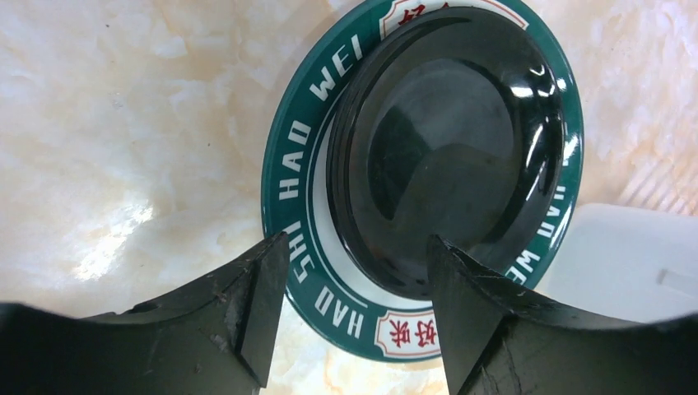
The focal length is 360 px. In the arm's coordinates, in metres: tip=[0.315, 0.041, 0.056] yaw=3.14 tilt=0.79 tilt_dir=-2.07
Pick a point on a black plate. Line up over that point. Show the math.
Black plate: at (444, 152)
Where the gripper would land: (337, 232)
Gap right in the image ≈ 0.063 m
Gap up in the image ≈ 0.034 m
Image right, in the arm's axes = (cos(yaw), sin(yaw)) = (cos(3.14), sin(3.14)) = (-1.000, 0.002)
Image up, in the arm's axes = (-sin(yaw), cos(yaw)) = (-0.002, -1.000)
Move = gap right × image right + gap up × image up = 0.063 × (-1.000, 0.002) + 0.034 × (-0.002, -1.000) = (-0.063, -0.034) m
New position = tip + move = (0.315, 0.041) + (-0.063, -0.034) = (0.252, 0.007) m
Length of the move = √((-0.063)² + (-0.034)²) = 0.072 m
Lined up before the move (within 0.02 m)? 0.072 ≥ 0.02, so no
